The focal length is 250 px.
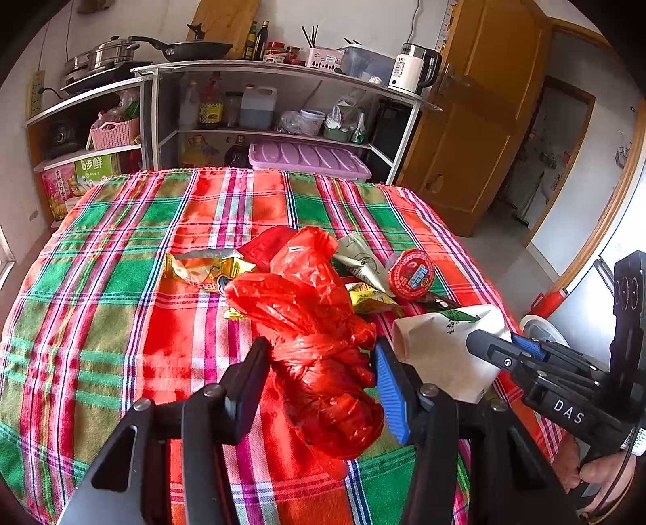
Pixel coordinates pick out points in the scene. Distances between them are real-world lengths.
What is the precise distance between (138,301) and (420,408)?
19.8 centimetres

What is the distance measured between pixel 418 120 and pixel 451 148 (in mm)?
234

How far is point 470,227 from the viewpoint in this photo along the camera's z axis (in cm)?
148.6

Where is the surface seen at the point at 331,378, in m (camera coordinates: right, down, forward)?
(0.005, 0.040, 0.094)

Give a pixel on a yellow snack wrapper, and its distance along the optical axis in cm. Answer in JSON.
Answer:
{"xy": [202, 271], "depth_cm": 17.0}

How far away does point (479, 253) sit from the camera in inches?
57.57

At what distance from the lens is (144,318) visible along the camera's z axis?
0.150m

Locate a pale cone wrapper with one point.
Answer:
(359,259)

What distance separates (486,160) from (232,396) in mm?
1629

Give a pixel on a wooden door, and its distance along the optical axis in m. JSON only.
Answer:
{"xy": [477, 121], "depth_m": 0.913}

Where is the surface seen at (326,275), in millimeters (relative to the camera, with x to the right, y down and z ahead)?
(4, -1, 116)

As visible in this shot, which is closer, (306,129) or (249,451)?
(249,451)

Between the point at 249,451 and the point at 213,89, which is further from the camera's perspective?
the point at 213,89

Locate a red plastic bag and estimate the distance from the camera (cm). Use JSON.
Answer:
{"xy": [311, 307], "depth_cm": 10.6}

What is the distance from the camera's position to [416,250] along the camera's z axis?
8.02 inches

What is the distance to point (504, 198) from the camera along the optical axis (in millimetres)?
2390

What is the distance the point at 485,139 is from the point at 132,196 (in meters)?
1.551

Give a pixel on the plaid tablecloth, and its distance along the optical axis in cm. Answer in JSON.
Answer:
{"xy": [121, 283], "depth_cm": 16.5}

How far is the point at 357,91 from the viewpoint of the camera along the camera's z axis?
876 mm

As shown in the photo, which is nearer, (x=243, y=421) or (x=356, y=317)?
(x=243, y=421)

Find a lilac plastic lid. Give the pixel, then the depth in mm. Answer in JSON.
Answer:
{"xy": [307, 158], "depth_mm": 992}

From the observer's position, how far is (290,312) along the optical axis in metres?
0.102

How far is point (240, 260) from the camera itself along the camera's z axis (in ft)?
0.601
